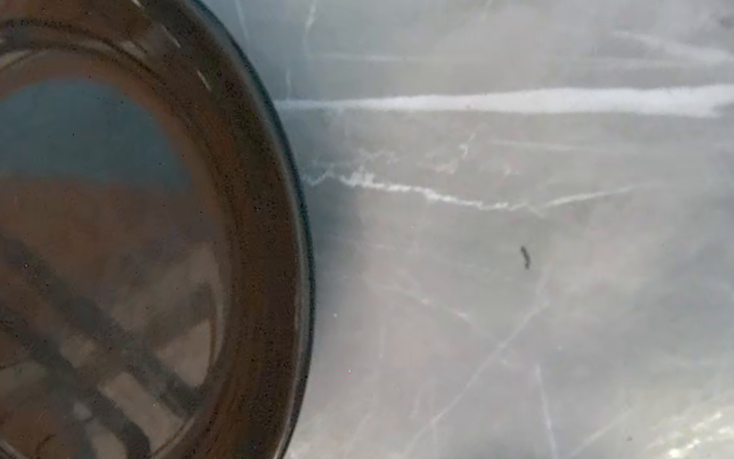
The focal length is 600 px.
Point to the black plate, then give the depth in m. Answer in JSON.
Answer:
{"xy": [62, 260], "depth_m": 0.153}

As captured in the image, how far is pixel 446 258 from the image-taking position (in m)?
0.143

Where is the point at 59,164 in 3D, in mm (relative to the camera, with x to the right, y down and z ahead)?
(-82, -16, 152)

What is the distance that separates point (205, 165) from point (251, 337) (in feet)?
0.133

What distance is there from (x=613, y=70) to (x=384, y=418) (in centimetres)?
8.6

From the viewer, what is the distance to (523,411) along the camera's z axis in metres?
0.138

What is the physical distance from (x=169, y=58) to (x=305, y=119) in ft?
0.112

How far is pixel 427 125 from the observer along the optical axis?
14.5 centimetres

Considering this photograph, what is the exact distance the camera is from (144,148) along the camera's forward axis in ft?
0.486

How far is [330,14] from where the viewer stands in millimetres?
150

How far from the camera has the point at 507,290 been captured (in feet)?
0.459

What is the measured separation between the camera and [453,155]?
0.143 metres

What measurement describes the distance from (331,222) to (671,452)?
8.8 cm

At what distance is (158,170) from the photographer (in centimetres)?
14.8

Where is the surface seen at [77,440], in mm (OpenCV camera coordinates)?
(-81, 55, 151)
